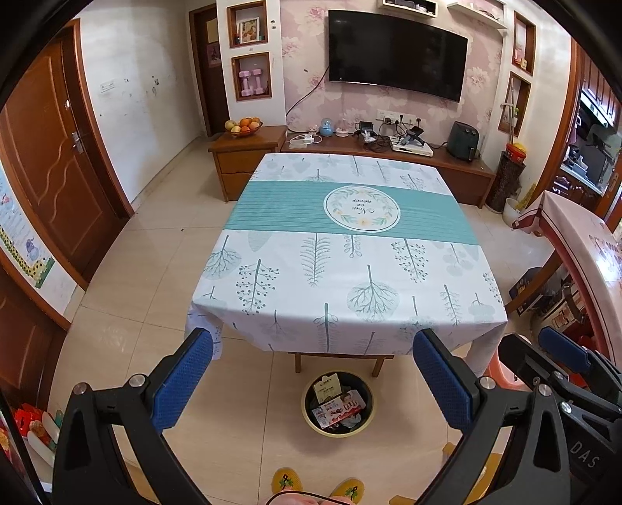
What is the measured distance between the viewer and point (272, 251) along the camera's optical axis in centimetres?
51.1

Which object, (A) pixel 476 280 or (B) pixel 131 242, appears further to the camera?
(B) pixel 131 242

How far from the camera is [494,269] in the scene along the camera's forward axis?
1.294 meters

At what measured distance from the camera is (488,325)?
1.264 feet

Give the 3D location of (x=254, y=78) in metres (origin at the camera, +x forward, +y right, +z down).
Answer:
(1.391, -0.424, -1.417)

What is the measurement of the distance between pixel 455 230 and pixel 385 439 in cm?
82.9

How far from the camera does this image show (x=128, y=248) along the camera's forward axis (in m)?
1.489

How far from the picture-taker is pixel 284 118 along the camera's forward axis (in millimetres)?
1625

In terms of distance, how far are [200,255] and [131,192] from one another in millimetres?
1279

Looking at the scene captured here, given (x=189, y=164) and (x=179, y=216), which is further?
(x=189, y=164)

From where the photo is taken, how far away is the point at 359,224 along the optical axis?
56.7 cm

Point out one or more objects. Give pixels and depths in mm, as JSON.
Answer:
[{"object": "trash bin", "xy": [338, 404], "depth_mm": 726}]

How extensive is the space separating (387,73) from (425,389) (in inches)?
80.15

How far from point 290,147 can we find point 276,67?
2.168 feet

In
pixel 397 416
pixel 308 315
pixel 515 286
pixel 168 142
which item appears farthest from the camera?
pixel 168 142

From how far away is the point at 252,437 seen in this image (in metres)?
0.764

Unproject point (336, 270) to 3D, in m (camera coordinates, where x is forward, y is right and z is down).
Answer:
(0.475, 0.051, 0.015)

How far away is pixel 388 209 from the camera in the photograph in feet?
1.986
